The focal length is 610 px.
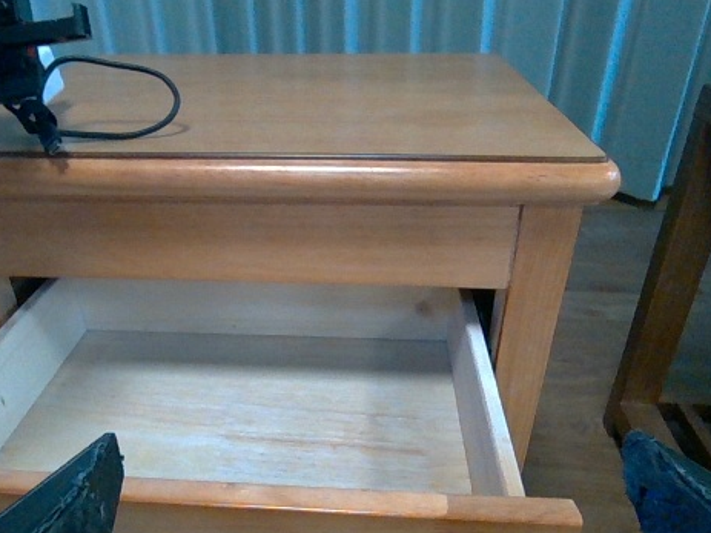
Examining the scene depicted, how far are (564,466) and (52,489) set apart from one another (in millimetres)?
856

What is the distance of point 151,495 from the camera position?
25.6cm

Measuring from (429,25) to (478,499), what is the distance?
4.665ft

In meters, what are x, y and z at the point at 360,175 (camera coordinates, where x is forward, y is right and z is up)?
(0.367, 0.002, 0.053)

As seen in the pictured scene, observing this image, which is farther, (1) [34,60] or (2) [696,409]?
(2) [696,409]

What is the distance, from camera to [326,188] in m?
0.369

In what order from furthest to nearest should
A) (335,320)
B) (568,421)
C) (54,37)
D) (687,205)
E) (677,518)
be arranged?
(568,421) > (687,205) > (335,320) > (54,37) > (677,518)

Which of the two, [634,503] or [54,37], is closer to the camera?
[634,503]

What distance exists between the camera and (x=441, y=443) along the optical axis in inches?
17.26

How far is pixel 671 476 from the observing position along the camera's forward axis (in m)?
0.088

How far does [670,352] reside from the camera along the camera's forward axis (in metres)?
0.823

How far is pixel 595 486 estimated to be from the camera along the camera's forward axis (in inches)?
31.52

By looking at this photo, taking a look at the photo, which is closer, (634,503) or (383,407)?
(634,503)

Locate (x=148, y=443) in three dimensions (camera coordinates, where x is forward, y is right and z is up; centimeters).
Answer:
(42.3, -15.0, -12.7)

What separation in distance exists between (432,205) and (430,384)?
0.575 feet

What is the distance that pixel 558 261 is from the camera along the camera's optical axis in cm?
40.3

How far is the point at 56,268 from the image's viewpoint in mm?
412

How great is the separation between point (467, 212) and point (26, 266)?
0.301 meters

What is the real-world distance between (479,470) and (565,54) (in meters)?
1.405

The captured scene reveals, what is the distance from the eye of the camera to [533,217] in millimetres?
387

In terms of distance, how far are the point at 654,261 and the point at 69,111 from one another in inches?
26.71

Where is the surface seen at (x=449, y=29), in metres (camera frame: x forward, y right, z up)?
(1.510, 0.219, 0.559)

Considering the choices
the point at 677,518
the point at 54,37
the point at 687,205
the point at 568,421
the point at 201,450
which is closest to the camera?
the point at 677,518
